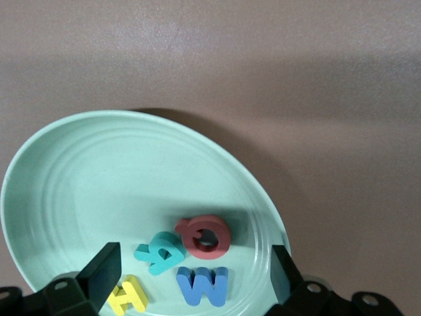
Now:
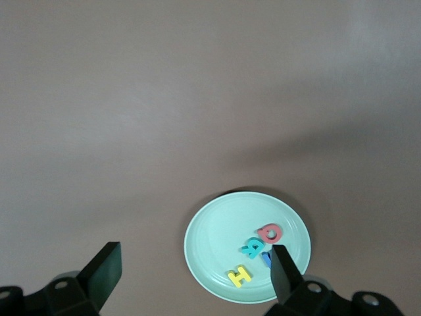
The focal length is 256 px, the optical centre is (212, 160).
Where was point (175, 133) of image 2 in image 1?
out of view
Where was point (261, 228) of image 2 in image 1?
[188, 220]
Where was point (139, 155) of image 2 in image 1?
out of view
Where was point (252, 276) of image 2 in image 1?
[152, 301]
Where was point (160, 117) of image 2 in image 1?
out of view
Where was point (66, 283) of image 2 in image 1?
on the gripper
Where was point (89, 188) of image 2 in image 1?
out of view
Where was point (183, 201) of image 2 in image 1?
[24, 105]
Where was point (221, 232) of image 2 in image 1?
[100, 201]
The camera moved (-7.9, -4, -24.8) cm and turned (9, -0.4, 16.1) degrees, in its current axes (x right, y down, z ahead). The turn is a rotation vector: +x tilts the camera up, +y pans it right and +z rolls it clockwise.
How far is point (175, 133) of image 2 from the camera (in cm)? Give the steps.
In image 1: out of view, so can't triangulate
Estimated depth ≈ 39.5 cm
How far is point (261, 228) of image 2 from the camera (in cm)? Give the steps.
In image 1: (188, 220)
Lens distortion: small
Without the rotation = (188, 220) rotated by (-9, 0.4, -16.1) degrees = (213, 268)
Parallax in x = 213 − 261 = -48 px
Pixels from centre = 213 − 212 = 1 px
Depth = (focal length × move right − pixels from centre × move ahead) / parallax = (256 × (-7.9) − 1 × (-24.8)) / (-48) = (-2022.4 − (-24.8)) / (-48) = -1997.6 / (-48) = 41.6 cm
